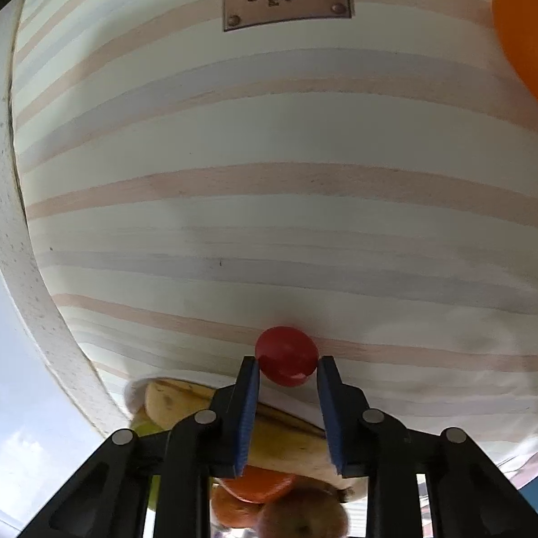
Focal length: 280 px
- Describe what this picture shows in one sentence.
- A black two-fingered gripper is at a small red round object in front of a pale surface with pink and grey stripes, with bananas and other fruit at the bottom of the view.
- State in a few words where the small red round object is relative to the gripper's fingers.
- Between the gripper's fingertips
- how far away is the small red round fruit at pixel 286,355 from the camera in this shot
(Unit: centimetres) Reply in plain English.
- The estimated depth of the small red round fruit at pixel 286,355 from the camera is 12.0 cm.
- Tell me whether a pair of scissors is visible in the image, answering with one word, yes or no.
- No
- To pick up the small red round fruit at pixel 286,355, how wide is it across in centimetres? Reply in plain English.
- The true width of the small red round fruit at pixel 286,355 is 3.0 cm.
